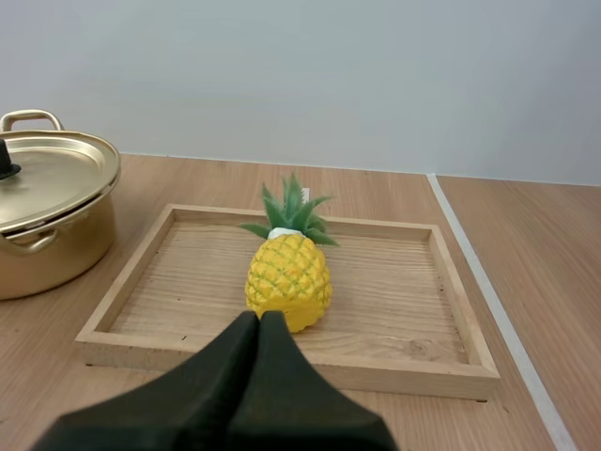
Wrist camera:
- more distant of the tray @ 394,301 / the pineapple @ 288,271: The tray.
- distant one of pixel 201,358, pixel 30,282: Pixel 30,282.
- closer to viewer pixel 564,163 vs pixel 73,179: Pixel 73,179.
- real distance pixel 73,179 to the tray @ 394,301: 27.3 cm.
